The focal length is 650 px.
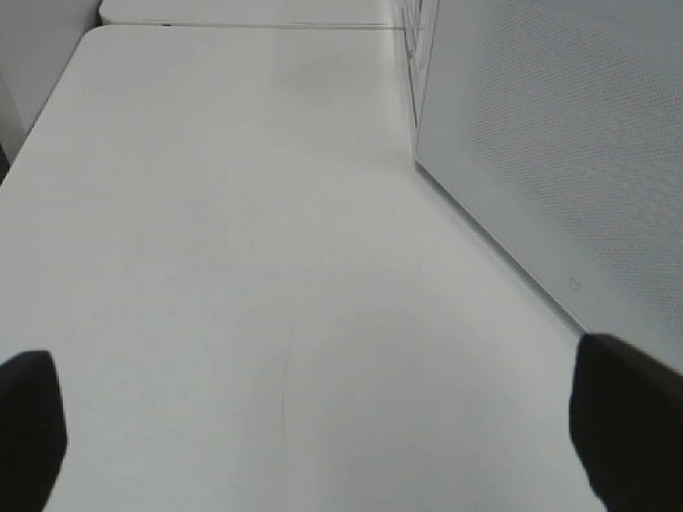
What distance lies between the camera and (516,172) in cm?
43.0

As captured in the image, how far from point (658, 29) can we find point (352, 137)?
0.304m

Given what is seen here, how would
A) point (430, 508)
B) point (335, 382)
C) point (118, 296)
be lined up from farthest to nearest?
point (118, 296) > point (335, 382) > point (430, 508)

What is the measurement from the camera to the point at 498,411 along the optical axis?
1.337 feet

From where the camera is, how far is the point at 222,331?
17.23 inches

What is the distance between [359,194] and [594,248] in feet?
0.637

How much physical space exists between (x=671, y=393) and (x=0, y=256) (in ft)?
1.577

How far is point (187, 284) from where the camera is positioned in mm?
463

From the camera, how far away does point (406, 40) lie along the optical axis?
659mm

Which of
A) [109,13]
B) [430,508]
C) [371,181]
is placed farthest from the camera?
[109,13]

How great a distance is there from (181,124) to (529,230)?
321 millimetres

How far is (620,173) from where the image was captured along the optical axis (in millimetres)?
355

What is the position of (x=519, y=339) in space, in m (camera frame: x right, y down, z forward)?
(0.117, 0.055, 0.442)

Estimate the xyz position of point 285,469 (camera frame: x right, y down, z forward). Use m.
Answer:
(-0.032, 0.121, 0.379)

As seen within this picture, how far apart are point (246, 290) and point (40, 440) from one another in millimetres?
350

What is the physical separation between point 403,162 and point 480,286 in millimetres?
140

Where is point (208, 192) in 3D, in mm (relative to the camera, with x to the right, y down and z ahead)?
(-109, -52, 523)

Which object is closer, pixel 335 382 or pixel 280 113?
pixel 335 382

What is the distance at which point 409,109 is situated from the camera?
1.975 feet

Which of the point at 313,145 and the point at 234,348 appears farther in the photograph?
the point at 313,145

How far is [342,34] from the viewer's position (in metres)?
0.684

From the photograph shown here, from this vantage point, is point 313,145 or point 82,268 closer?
point 82,268

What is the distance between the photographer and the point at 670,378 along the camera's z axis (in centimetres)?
10.3
